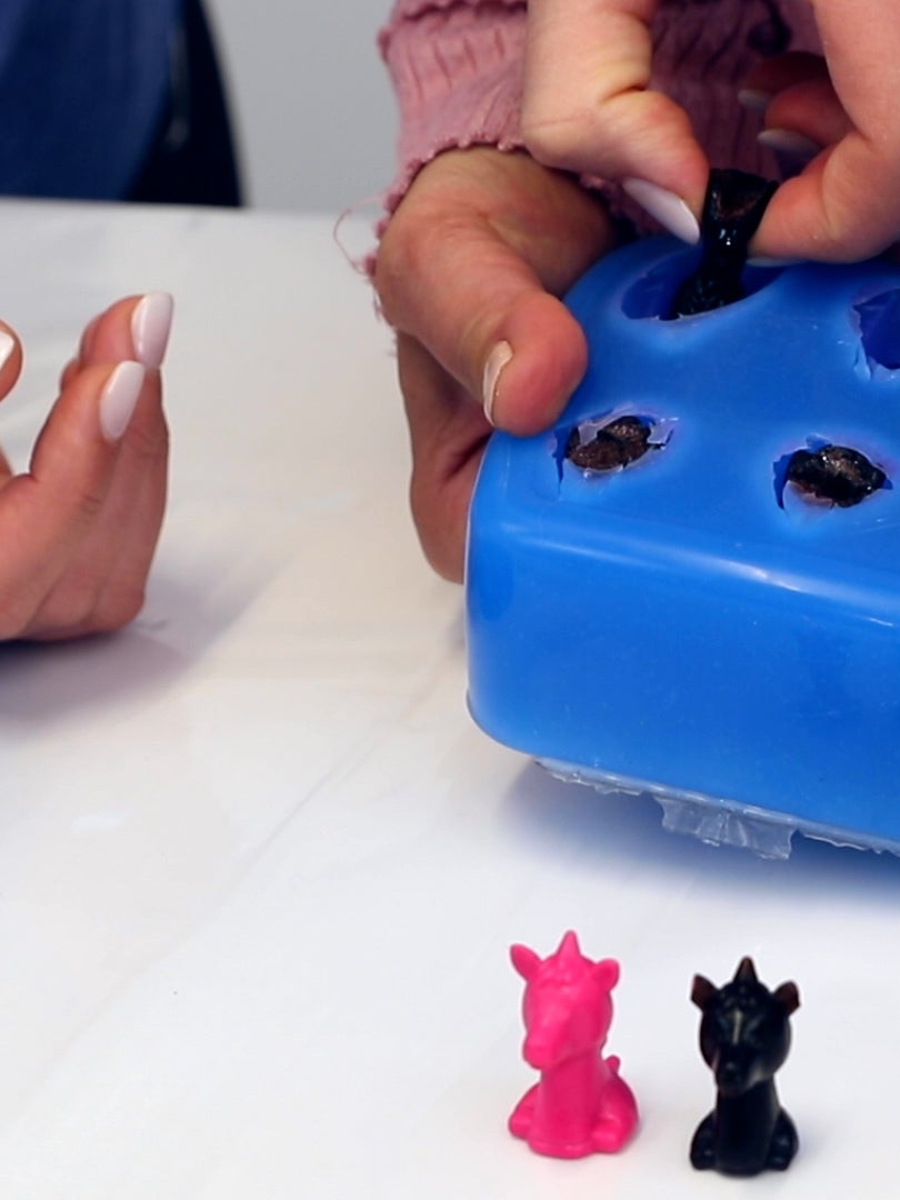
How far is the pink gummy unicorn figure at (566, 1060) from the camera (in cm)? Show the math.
Edges: (567, 931), (595, 1154)
Real size: about 4.9 cm
Size in pixels = sqrt((595 - 567)^2 + (1154 - 931)^2) = 225 px
Focal length: about 2170 px
Depth = focal length * real size / size in pixels = 2170 * 4.9 / 225 = 47.3 cm
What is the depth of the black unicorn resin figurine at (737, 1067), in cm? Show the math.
Edges: (746, 957), (742, 1178)
Real size: about 4.7 cm
Size in pixels = sqrt((746 - 742)^2 + (1178 - 957)^2) = 221 px
Depth = focal length * real size / size in pixels = 2170 * 4.7 / 221 = 46.1 cm
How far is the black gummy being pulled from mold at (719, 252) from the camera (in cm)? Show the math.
Edges: (744, 171), (703, 313)
Real size: about 4.3 cm
Size in pixels = sqrt((744 - 703)^2 + (313 - 171)^2) = 148 px
Depth = focal length * real size / size in pixels = 2170 * 4.3 / 148 = 63.0 cm
